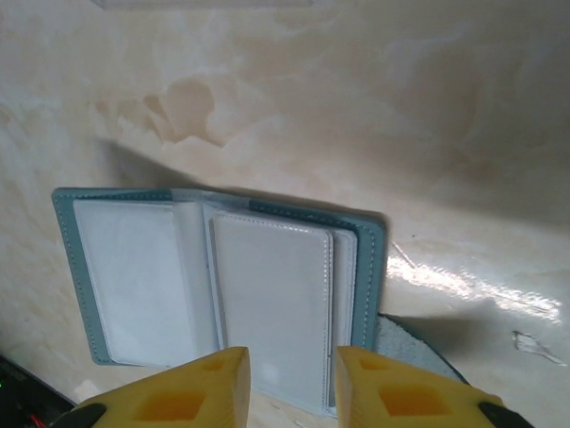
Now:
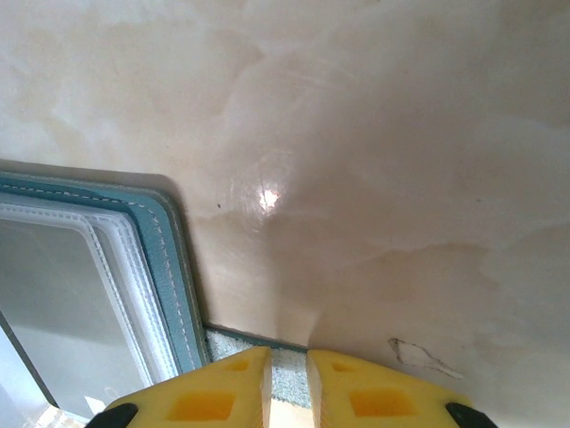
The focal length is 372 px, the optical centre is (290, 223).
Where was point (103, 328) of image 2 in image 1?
[302, 306]
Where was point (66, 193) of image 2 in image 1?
[310, 216]
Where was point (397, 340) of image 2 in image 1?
[516, 332]
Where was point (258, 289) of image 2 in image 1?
[424, 290]
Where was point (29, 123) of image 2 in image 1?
[295, 172]
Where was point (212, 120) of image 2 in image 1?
[427, 186]
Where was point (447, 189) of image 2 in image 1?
[567, 239]
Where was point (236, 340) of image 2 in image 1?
[397, 325]
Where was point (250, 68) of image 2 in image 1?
[460, 164]
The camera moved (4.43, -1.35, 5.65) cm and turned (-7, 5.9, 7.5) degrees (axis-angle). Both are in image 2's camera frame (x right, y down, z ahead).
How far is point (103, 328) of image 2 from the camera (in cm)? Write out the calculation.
Same point in image 1: (302, 306)
Lens distortion: small
With the camera's turn undone = (302, 306) rotated by (7, -5.9, -7.5) degrees = (271, 260)
Parallax in x = 271 - 103 = 168 px
Pixels from centre = 271 - 290 = -19 px
Depth = (focal length * move right - pixels from centre * move ahead) / parallax = (372 * 4.43 - (-19) * 5.65) / 168 = (1647.96 - (-107.35)) / 168 = 1755.31 / 168 = 10.4 cm
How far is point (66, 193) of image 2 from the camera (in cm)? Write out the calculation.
Same point in image 1: (310, 216)
Lens distortion: small
With the camera's turn undone = (310, 216) rotated by (7, -5.9, -7.5) degrees = (268, 170)
Parallax in x = 268 - 66 = 202 px
Pixels from centre = 268 - 290 = -22 px
Depth = (focal length * move right - pixels from centre * move ahead) / parallax = (372 * 4.43 - (-22) * 5.65) / 202 = (1647.96 - (-124.3)) / 202 = 1772.26 / 202 = 8.8 cm
